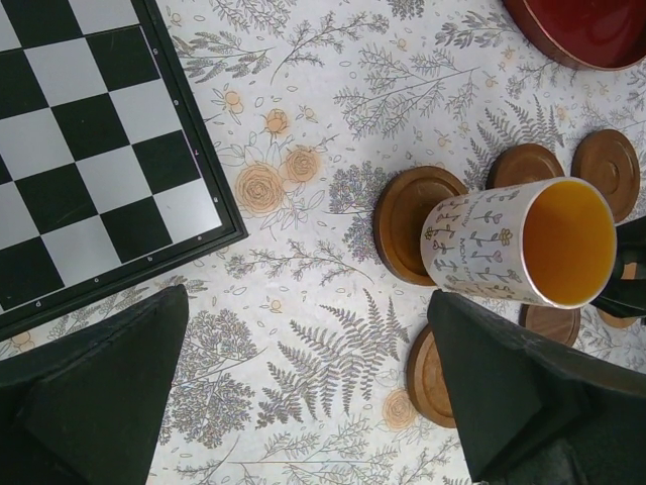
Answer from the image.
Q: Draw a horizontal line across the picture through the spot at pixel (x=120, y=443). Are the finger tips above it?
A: Yes
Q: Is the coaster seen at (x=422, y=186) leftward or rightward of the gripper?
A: Right
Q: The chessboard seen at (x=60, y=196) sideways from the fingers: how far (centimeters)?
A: 15.7 cm left
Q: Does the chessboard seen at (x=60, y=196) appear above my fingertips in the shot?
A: Yes
